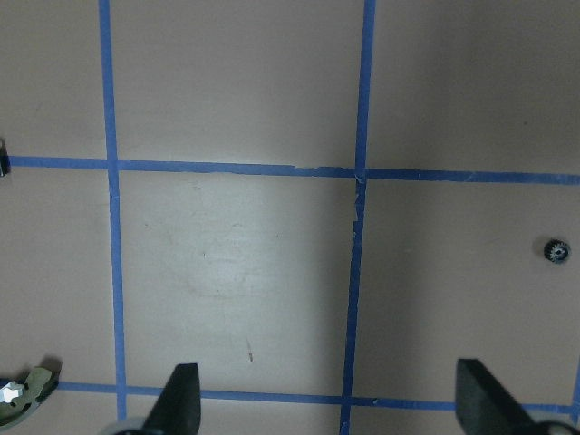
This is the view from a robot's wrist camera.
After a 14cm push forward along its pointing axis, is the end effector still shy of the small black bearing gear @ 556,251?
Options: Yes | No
Yes
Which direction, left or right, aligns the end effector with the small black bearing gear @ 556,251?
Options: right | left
right
